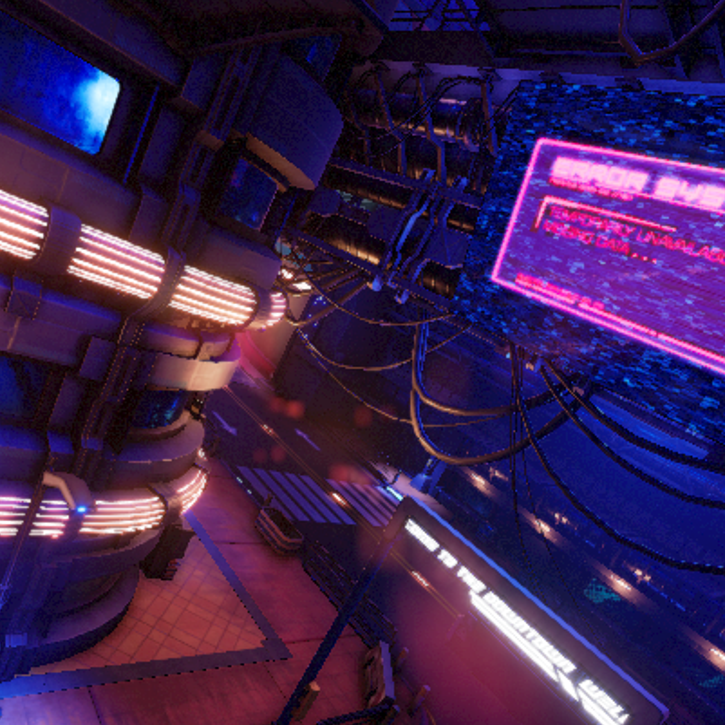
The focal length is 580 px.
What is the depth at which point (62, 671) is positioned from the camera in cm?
1161

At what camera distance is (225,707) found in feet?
42.5

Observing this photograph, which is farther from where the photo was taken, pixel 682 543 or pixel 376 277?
pixel 682 543

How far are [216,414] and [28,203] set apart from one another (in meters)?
26.8

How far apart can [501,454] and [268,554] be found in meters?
12.1

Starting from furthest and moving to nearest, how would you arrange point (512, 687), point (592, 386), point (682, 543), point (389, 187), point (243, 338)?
1. point (243, 338)
2. point (682, 543)
3. point (389, 187)
4. point (592, 386)
5. point (512, 687)

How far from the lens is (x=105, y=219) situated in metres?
9.09

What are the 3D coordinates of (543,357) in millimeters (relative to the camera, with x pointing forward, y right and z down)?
(11203, 3308, -17)

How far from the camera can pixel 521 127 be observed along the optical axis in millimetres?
11519

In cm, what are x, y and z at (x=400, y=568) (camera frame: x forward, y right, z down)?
(2594, 169, 961)

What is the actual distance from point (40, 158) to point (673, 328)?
9.68 m

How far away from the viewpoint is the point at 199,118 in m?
9.40

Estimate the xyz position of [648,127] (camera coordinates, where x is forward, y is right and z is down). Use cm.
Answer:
(981, 430, -349)

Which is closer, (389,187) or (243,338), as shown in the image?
(389,187)

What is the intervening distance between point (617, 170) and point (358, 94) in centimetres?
881

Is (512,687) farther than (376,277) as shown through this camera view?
No

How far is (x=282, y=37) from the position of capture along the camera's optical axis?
6.91 meters

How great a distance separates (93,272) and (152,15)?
11.5 ft

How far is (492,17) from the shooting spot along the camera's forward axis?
11579 mm

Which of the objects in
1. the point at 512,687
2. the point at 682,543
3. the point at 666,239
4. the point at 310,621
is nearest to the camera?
the point at 512,687

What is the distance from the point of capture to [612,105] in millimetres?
10243

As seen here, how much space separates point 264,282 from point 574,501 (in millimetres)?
7353

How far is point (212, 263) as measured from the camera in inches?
415
